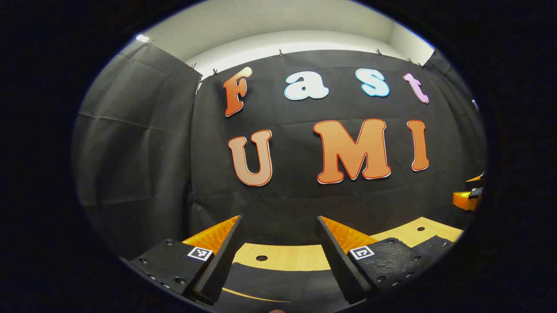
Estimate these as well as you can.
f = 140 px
point (x=374, y=101) depth estimate:
47.4 cm.
additional distance point (x=275, y=172) beyond point (x=343, y=146):
11.2 cm.
point (x=390, y=144) distance to camera:
47.2 cm.
point (x=323, y=148) depth (from camera):
59.5 cm.
3D dist point (x=397, y=155) to point (x=374, y=101):
29.7 cm.
distance from camera to point (x=397, y=155):
46.1 cm.
point (x=245, y=172) camera distance:
74.4 cm.
